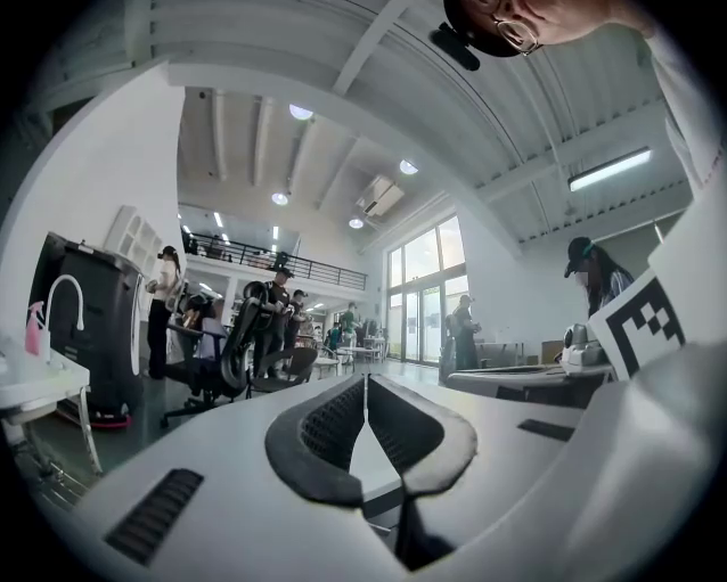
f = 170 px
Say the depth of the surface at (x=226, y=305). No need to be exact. Approximately 464 centimeters.
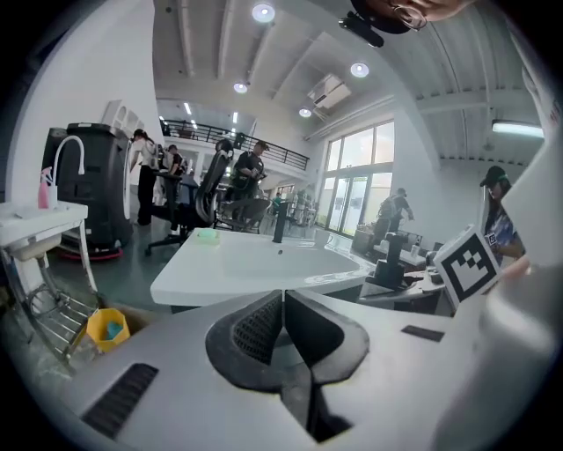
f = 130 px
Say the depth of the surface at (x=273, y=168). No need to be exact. Approximately 593 centimeters.
